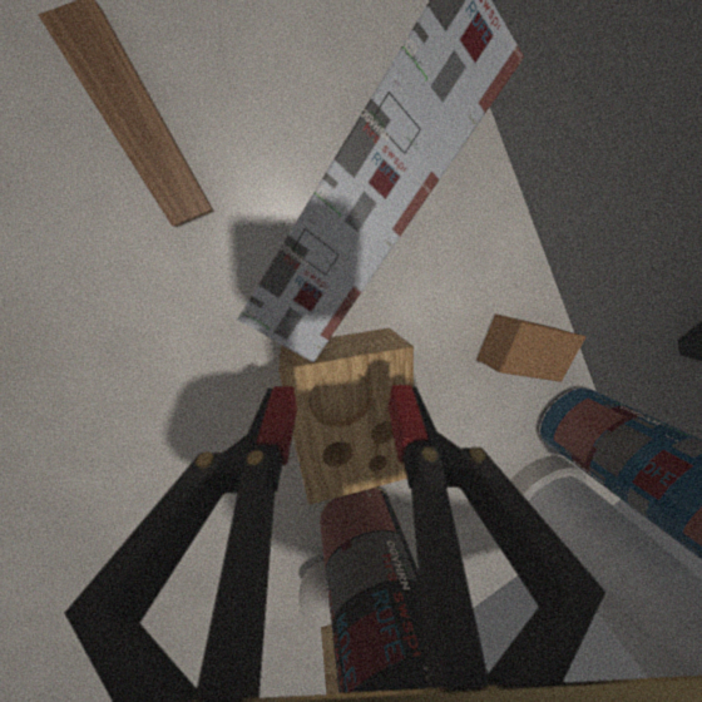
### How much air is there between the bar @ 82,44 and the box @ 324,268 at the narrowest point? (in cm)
3.7

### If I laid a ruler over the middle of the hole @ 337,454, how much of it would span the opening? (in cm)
1.9

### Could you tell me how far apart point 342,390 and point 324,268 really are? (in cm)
7.1

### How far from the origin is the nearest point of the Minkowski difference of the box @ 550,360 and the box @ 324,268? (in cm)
10.9

